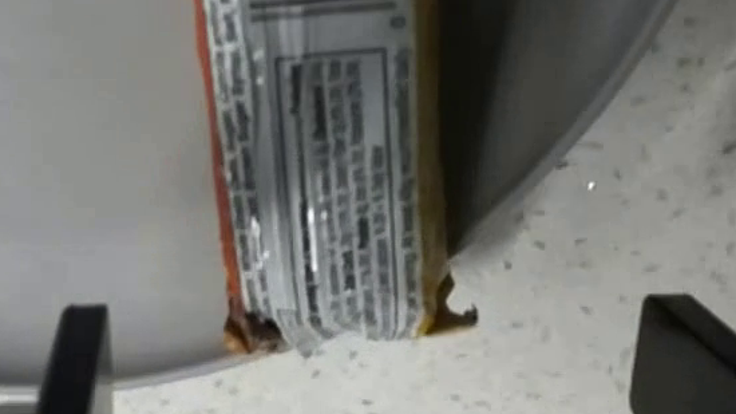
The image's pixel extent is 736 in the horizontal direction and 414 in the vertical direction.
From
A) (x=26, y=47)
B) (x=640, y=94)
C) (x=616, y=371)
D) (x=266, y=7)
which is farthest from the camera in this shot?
(x=616, y=371)

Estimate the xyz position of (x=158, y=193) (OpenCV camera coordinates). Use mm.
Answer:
(-44, -3, 203)

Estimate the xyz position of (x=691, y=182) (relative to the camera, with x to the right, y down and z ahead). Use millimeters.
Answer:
(65, -5, 217)

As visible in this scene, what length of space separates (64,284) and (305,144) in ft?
0.252

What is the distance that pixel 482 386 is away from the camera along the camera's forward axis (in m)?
0.240

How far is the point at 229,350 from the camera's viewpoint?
0.212m

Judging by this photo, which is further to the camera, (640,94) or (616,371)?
(616,371)

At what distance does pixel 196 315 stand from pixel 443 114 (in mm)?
69

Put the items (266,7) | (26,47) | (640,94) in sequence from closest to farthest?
(266,7) → (26,47) → (640,94)

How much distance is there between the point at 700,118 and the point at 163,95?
10.7 cm

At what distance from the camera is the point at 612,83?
18.5 centimetres

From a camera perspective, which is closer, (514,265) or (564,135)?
(564,135)

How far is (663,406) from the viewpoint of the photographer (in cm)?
15.7

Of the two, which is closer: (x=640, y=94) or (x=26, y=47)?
(x=26, y=47)

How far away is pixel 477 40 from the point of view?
0.625 ft

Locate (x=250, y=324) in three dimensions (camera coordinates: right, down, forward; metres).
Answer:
(-0.023, 0.023, 0.189)

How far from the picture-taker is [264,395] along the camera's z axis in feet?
0.780

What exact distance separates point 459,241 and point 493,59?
0.036 metres

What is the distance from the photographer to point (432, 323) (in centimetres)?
19.1

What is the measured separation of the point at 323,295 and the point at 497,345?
0.068 m

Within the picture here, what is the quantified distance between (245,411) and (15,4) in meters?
0.114

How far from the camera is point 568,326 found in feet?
0.765

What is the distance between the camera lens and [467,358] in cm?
23.6
